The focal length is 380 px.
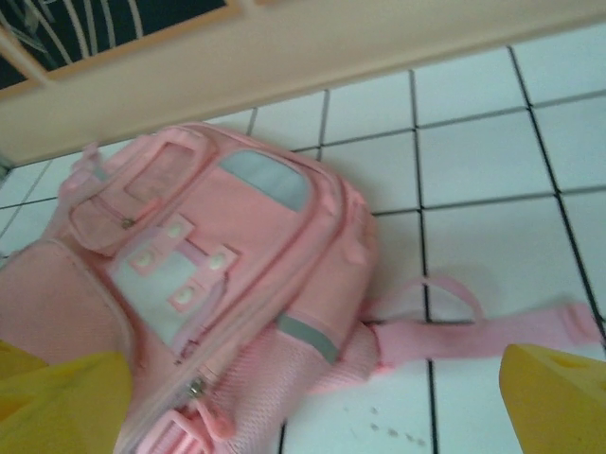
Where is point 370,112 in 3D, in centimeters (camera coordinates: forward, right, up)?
(40.8, 7.4, 13.0)

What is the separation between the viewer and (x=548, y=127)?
1.033 feet

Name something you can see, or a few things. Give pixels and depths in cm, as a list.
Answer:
- loose pink strap (473, 331): 24.7 cm

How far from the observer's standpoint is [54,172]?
605 millimetres

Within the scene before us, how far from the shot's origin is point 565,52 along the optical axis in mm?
354

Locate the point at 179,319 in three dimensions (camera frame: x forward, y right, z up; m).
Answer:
(0.260, -0.086, -0.061)

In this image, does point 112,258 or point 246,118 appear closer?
point 112,258

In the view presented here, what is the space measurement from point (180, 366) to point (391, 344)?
0.455ft

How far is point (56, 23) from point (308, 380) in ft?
1.77

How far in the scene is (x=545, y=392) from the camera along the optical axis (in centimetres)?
7.6

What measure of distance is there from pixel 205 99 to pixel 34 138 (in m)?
0.35

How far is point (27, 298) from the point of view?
0.33 m

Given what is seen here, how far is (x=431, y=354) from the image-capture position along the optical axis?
246mm

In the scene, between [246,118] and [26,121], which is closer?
[246,118]

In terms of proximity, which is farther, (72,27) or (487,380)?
(72,27)

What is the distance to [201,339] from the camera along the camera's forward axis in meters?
0.24

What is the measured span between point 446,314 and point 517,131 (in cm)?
18.1

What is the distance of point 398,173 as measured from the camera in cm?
34.6
